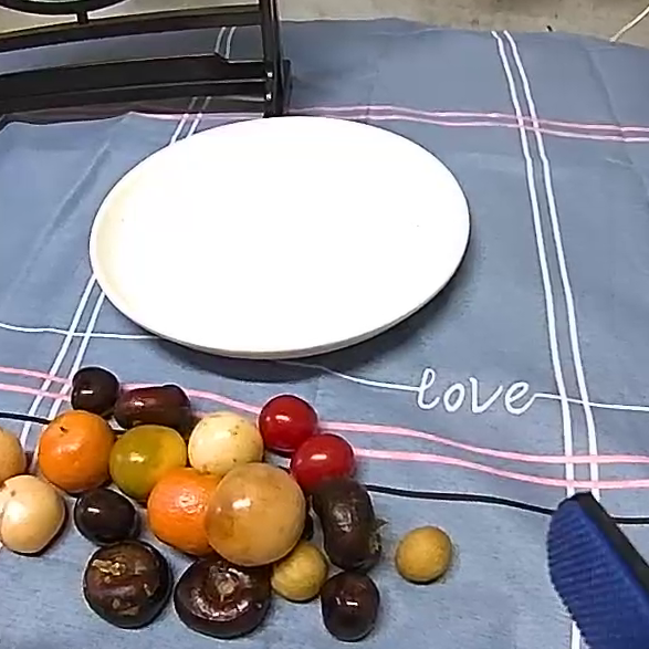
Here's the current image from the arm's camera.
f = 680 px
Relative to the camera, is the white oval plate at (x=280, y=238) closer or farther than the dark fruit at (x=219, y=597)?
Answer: Farther
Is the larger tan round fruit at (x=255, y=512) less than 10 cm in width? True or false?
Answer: True
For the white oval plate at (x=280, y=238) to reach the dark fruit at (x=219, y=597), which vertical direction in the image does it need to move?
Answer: Down
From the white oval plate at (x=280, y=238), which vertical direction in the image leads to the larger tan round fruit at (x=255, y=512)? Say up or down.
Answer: Down
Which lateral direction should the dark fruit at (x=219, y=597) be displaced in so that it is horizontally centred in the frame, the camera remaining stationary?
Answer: Right
